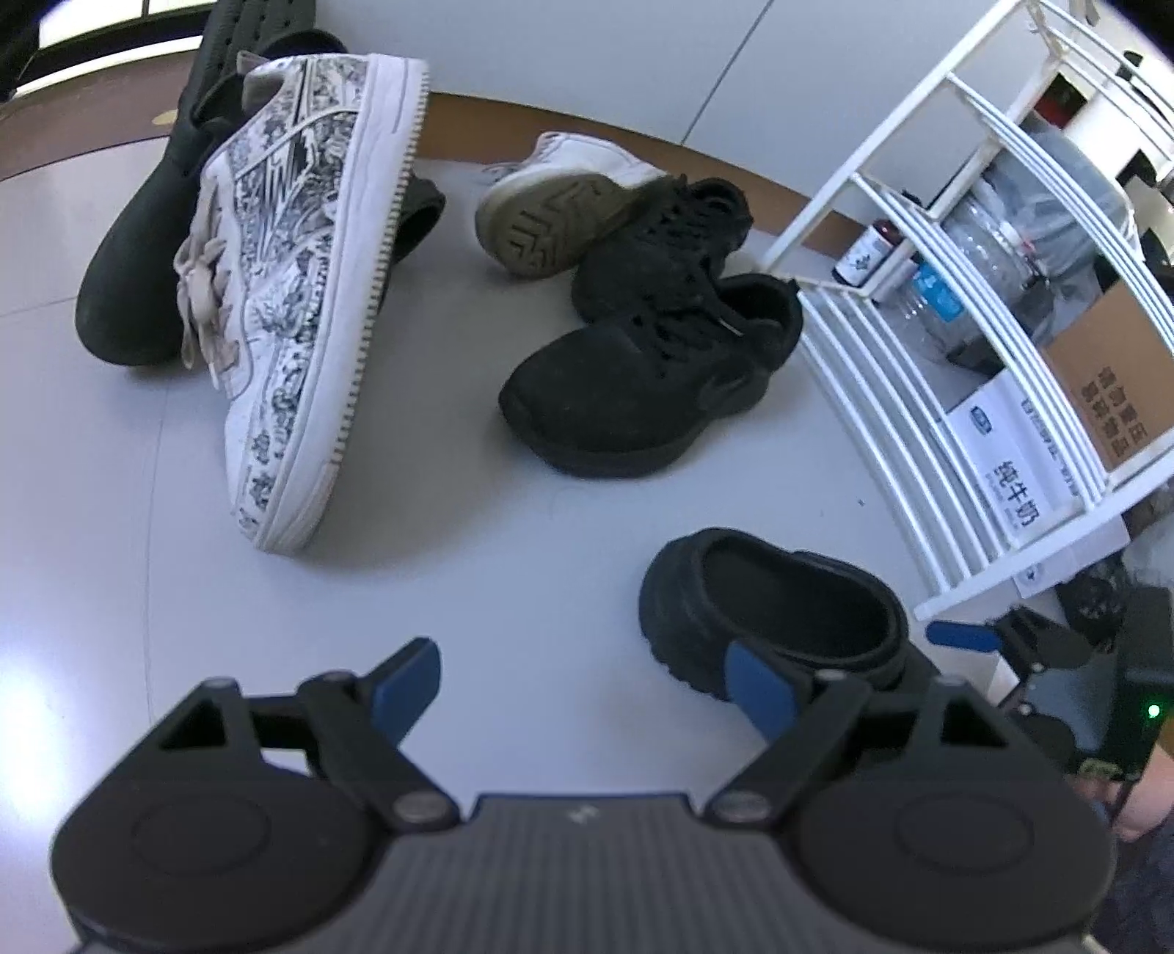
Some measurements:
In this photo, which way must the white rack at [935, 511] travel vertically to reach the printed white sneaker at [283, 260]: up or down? up
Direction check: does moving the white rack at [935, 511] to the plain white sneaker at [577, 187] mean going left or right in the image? left
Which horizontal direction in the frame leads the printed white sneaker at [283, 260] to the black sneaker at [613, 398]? right
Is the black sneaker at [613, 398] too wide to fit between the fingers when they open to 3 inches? yep
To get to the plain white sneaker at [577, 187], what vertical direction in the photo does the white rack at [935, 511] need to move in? up
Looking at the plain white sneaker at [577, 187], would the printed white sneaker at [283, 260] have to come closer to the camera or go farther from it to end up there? farther
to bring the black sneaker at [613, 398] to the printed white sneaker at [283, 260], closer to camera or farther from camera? closer
